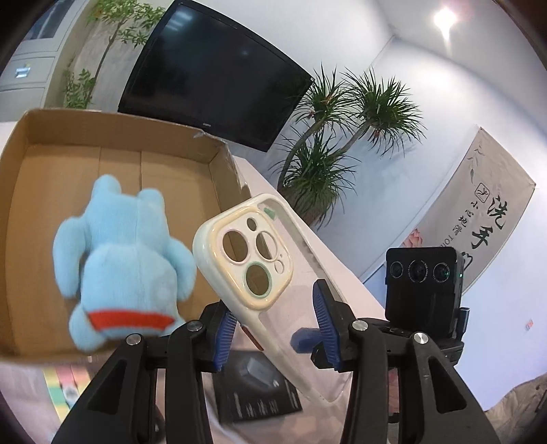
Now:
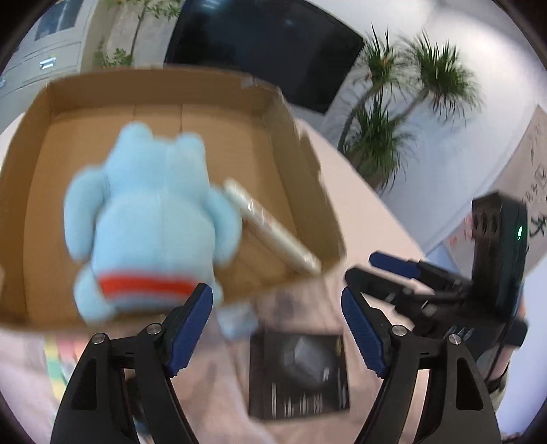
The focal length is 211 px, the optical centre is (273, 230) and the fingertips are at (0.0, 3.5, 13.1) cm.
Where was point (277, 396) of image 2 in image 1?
[240, 403]
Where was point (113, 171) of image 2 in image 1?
[94, 221]
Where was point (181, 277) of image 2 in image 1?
[154, 312]
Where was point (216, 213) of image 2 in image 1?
[176, 258]
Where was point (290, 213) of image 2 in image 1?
[233, 255]
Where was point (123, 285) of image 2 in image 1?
[111, 319]
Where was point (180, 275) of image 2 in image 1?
[154, 310]
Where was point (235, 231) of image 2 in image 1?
[191, 272]
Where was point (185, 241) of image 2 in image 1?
[159, 283]
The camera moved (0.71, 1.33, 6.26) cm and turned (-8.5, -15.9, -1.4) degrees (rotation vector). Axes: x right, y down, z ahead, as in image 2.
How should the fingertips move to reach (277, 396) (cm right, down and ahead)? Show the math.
In image 1: (240, 403)
Lens distortion: too large to triangulate
Estimated depth ≈ 15.2 cm
Right of the camera ≈ 0.3 cm
Down from the camera ≈ 15.6 cm
Offset = (right, down, depth) - fingertips = (0.3, 15.6, 15.2) - (0.0, 3.5, 13.1) = (0.3, 12.1, 2.1) cm
Between the fingers? no
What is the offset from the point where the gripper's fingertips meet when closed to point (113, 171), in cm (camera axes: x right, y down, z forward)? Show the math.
In image 1: (94, 221)
Lens distortion: too large to triangulate
Estimated depth ≈ 15.4 cm
Right of the camera ≈ -15.4 cm
Down from the camera ≈ -5.7 cm
Offset = (right, down, depth) - fingertips = (-15.4, -5.7, 15.4) - (0.0, 3.5, 13.1) = (-15.4, -9.2, 2.3) cm
Between the fingers? no
